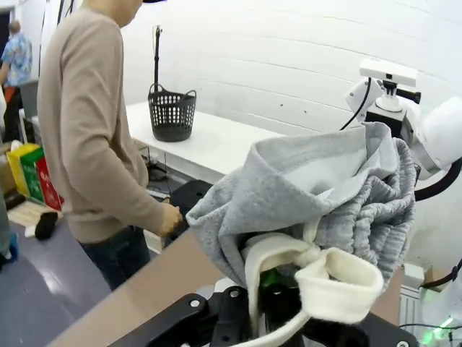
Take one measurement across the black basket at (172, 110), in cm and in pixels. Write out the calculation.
Physical size ~ 21.2 cm
Edges: (150, 111), (192, 117)
Apparent size = sqrt((192 - 150)**2 + (117 - 111)**2) = 42 px
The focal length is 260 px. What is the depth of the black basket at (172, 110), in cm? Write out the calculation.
Distance = focal length * physical size / apparent size = 260 * 21.2 / 42 = 131.2 cm
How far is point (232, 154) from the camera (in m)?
1.132
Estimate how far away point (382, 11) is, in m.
1.098
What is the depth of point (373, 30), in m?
1.177
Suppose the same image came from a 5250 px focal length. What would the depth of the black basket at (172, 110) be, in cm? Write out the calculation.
Distance = focal length * physical size / apparent size = 5250 * 21.2 / 42 = 2650.0 cm
